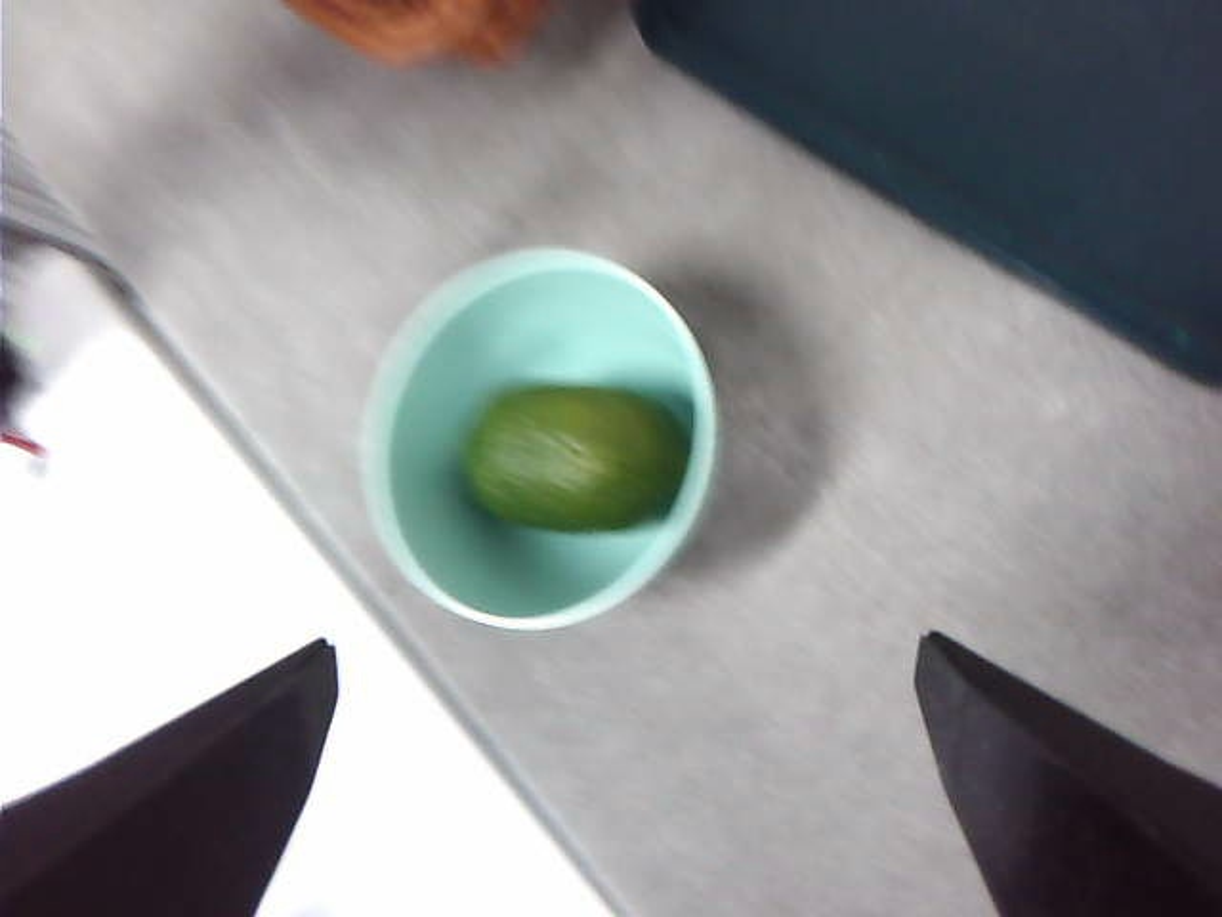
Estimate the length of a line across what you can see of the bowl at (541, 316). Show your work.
Real size ~ 12.1 cm
Opposite edges: (539, 251), (539, 629)
Size in pixels = 629 - 251 = 378 px
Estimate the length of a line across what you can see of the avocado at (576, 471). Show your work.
Real size ~ 4.6 cm
Opposite edges: (576, 386), (576, 530)
Size in pixels = 530 - 386 = 144 px
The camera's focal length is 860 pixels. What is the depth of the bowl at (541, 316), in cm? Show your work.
Distance = focal length * real size / size in pixels = 860 * 12.1 / 378 = 27.5 cm
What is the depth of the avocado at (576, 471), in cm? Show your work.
Distance = focal length * real size / size in pixels = 860 * 4.6 / 144 = 27.5 cm
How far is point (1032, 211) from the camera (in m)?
0.270
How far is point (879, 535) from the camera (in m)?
0.276
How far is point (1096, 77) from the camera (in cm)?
26.9
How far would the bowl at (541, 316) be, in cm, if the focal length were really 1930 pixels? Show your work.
Distance = focal length * real size / size in pixels = 1930 * 12.1 / 378 = 61.8 cm
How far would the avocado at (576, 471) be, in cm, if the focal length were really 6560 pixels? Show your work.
Distance = focal length * real size / size in pixels = 6560 * 4.6 / 144 = 209.6 cm
